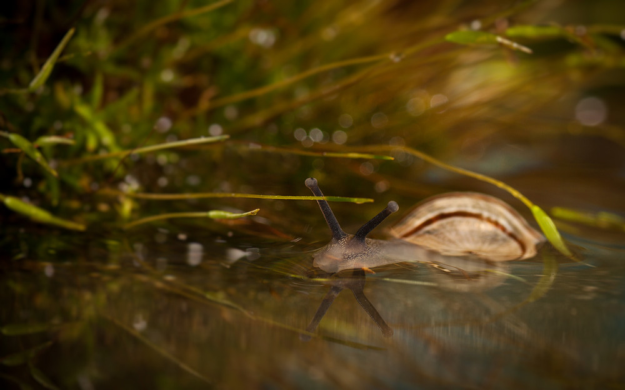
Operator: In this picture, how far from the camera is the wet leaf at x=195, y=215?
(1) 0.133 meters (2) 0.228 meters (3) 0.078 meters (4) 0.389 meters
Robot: 3
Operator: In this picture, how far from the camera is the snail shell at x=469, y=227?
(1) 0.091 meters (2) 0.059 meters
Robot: 1
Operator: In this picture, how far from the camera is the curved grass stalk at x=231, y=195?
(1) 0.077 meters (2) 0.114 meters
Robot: 1
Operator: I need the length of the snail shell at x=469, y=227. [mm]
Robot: 19 millimeters
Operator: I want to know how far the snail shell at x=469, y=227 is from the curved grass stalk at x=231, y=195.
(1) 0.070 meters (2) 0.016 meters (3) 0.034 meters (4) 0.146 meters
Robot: 3
